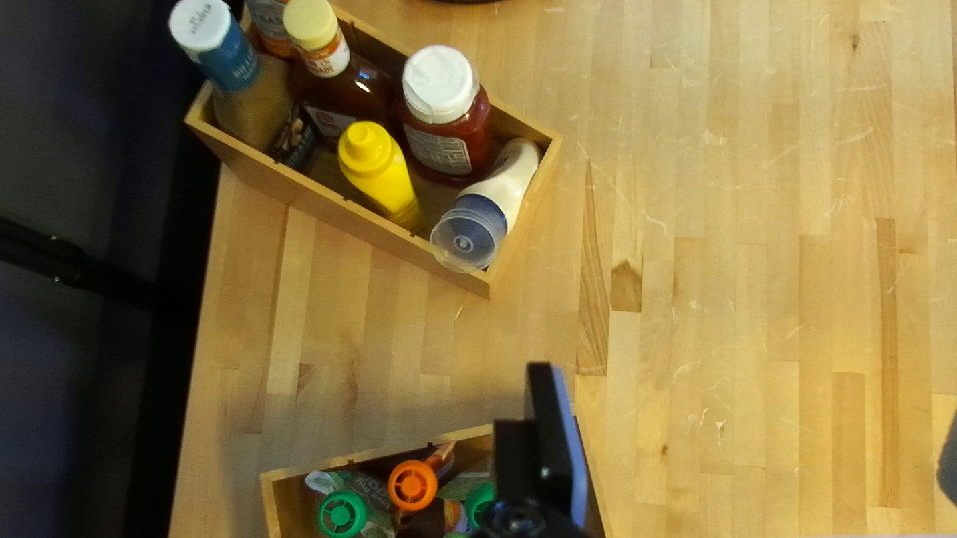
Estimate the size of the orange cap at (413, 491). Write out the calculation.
Real size ≈ 3.2 cm
Opposite edges: (413, 460), (413, 510)
Size in pixels = 510 − 460 = 50 px
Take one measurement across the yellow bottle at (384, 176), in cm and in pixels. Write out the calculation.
Real size ≈ 3.9 cm
Opposite edges: (364, 193), (404, 161)
Size in pixels = √((404 − 364)² + (193 − 161)²) = 51 px
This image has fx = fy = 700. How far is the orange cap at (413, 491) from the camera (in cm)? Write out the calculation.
Depth = focal length × real size / size in pixels = 700 × 3.2 / 50 = 44.8 cm
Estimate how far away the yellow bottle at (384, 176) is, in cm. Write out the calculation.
Depth = focal length × real size / size in pixels = 700 × 3.9 / 51 = 53.5 cm
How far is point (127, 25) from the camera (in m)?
0.781
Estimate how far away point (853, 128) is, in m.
0.658
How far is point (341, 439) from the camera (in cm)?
63.6
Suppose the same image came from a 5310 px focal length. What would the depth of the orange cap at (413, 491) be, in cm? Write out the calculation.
Depth = focal length × real size / size in pixels = 5310 × 3.2 / 50 = 339.8 cm
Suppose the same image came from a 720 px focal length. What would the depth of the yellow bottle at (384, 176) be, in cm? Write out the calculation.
Depth = focal length × real size / size in pixels = 720 × 3.9 / 51 = 55.1 cm
